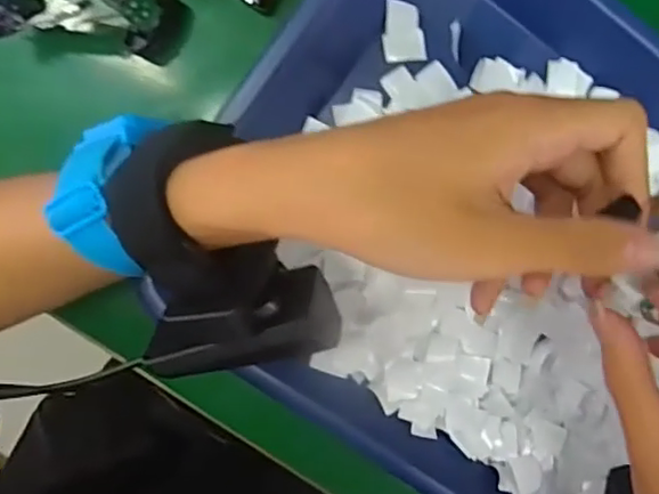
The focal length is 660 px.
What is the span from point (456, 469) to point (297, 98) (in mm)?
203

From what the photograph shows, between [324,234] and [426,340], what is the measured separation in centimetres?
14.2

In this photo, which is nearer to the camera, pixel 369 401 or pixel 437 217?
pixel 437 217

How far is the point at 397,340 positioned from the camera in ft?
1.11

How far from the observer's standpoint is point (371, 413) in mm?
338

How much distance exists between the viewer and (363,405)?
33.7 centimetres

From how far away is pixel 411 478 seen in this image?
1.092ft

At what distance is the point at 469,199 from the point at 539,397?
0.18m

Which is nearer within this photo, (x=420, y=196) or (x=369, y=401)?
(x=420, y=196)

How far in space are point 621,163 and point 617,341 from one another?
0.07 metres

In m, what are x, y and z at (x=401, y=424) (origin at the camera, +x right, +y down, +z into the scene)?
(0.039, 0.091, 0.339)

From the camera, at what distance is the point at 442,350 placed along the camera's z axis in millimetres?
337

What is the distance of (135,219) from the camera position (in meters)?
0.24

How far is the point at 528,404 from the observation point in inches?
13.29

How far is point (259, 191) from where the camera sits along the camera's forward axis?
224 mm

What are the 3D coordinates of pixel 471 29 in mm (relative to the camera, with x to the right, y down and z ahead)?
(75, -114, 338)

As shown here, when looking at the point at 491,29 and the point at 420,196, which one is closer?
the point at 420,196

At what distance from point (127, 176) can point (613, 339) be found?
180mm

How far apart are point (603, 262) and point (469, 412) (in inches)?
6.11

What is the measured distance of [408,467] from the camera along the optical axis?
33.4 cm

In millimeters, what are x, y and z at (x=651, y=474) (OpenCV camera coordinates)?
(121, 87, 230)
